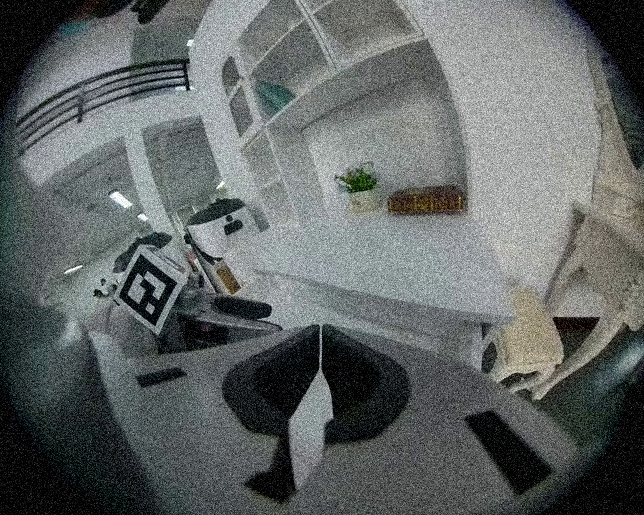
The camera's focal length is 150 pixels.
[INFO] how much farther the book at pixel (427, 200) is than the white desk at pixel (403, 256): 10.2 cm.
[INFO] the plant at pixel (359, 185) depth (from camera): 52.0 cm.
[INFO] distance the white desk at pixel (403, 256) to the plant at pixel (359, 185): 35.7 cm.
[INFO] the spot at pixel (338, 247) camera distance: 38.8 cm.
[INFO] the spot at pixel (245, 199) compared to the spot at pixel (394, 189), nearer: The spot at pixel (394, 189).
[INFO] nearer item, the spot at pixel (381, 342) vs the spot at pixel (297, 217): The spot at pixel (381, 342).
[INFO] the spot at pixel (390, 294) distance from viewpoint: 20.4 cm.
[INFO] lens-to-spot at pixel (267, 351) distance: 6.6 cm.
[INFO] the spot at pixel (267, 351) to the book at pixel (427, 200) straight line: 48.9 cm.
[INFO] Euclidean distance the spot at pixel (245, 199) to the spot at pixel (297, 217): 106.4 cm.
